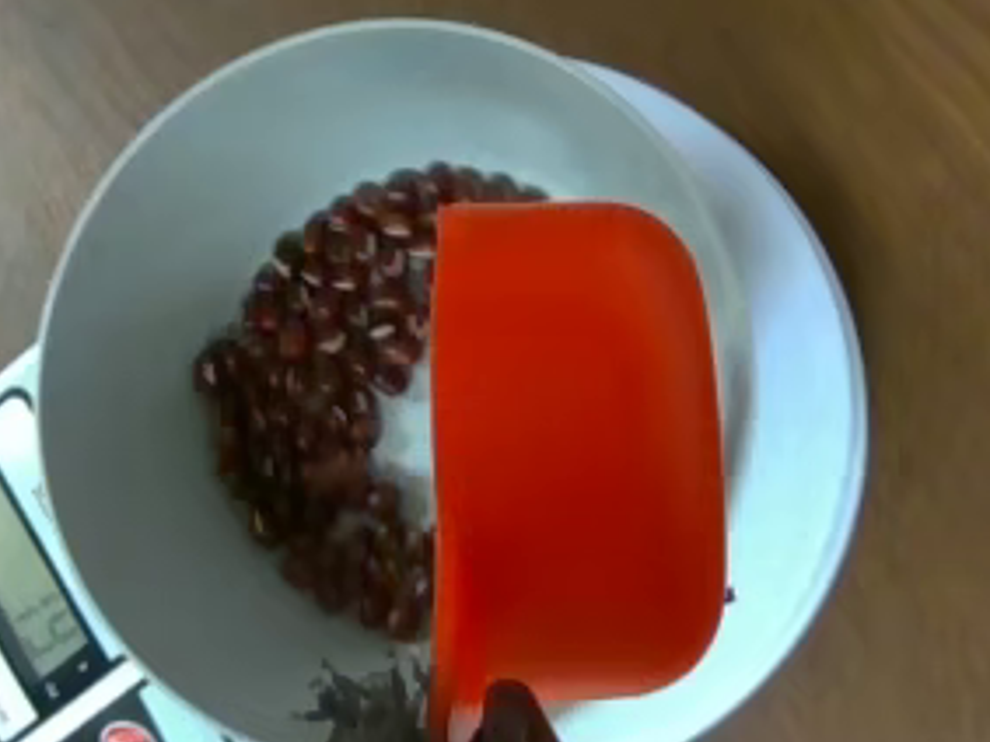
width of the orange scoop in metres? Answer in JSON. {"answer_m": 0.030}
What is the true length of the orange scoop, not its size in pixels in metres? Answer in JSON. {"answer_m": 0.052}
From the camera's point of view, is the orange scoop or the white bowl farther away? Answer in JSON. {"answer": "white bowl"}
